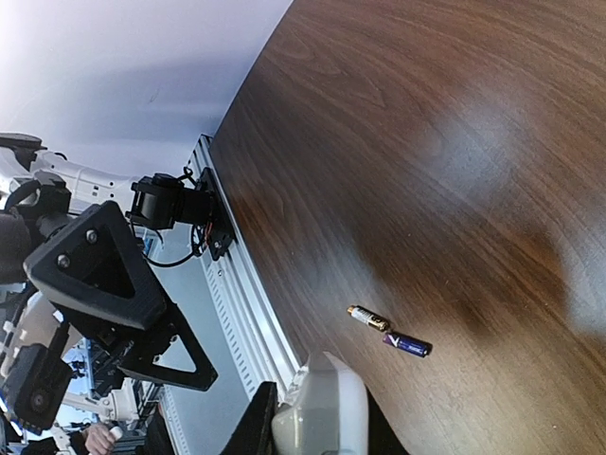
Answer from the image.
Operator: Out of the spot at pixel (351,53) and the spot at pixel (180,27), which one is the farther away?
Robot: The spot at pixel (180,27)
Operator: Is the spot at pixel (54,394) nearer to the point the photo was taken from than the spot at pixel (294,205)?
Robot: Yes
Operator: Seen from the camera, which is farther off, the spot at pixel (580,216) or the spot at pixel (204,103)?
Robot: The spot at pixel (204,103)
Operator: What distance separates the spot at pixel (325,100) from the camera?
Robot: 38.7 cm
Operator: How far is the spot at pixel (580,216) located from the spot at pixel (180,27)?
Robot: 64.5 cm
